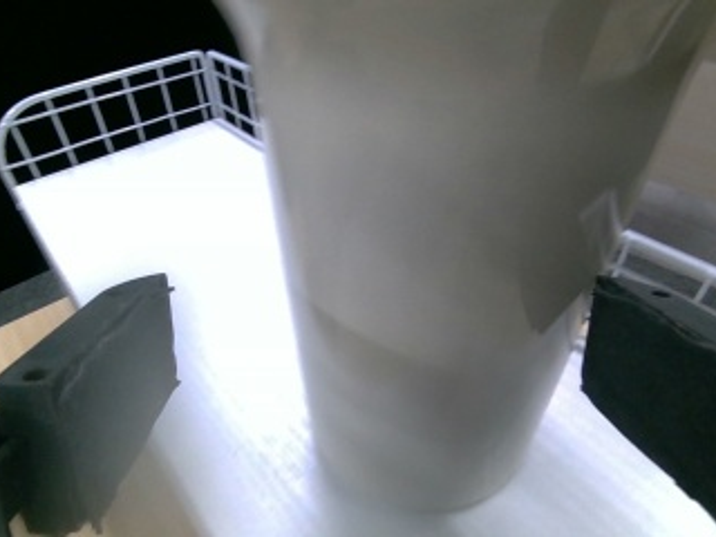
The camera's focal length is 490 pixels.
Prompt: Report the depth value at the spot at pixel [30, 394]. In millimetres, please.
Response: 60 mm.

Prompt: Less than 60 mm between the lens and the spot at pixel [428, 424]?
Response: Nope.

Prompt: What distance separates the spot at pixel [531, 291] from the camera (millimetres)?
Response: 107 mm.

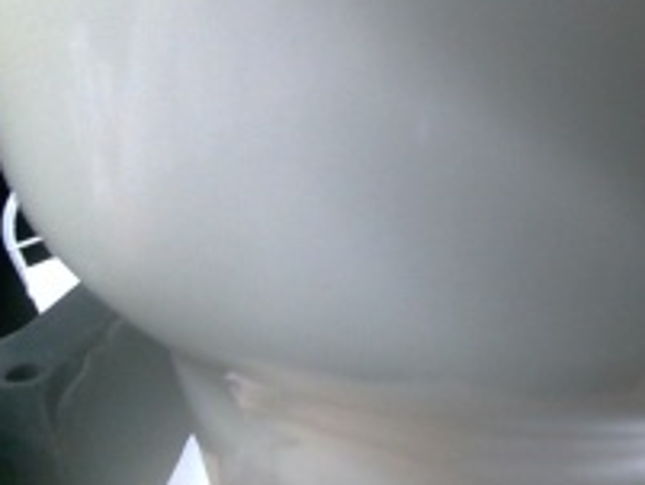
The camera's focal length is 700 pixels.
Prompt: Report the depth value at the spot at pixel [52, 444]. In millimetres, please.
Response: 71 mm.

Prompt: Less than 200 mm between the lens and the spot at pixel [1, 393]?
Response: Yep.

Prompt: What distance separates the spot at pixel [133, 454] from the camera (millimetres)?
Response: 83 mm.

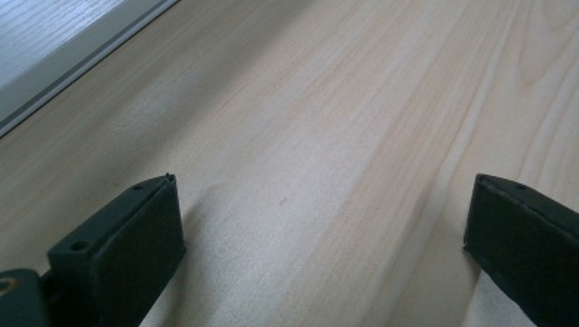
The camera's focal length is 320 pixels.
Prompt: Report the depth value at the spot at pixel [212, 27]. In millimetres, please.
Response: 146 mm.

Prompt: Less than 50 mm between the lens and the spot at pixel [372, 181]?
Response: Nope.

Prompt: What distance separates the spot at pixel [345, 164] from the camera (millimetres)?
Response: 112 mm.

